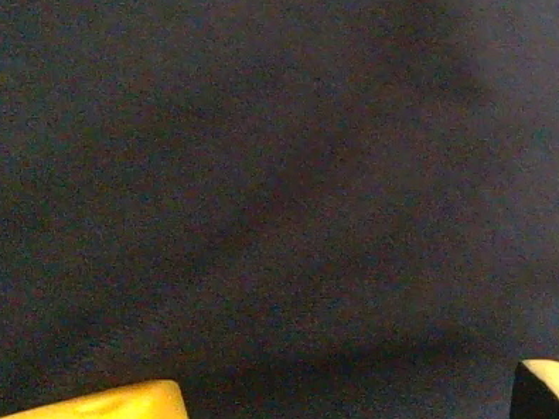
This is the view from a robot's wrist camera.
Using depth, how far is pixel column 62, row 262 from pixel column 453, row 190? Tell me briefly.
The distance from pixel column 62, row 262 to pixel column 453, row 190 is 6.8 centimeters.
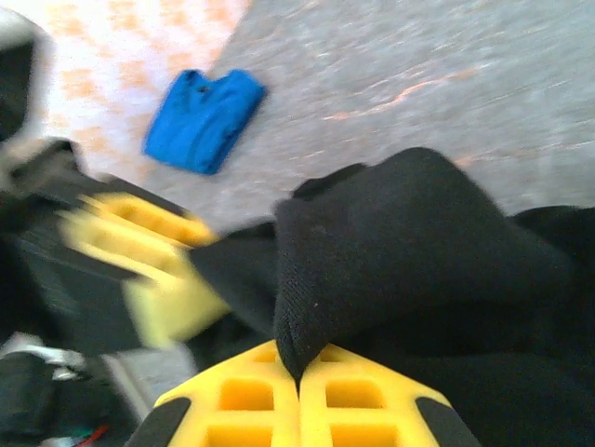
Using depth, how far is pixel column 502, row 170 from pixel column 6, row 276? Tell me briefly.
The distance from pixel column 502, row 170 to pixel column 6, row 276 is 31.7 centimeters.
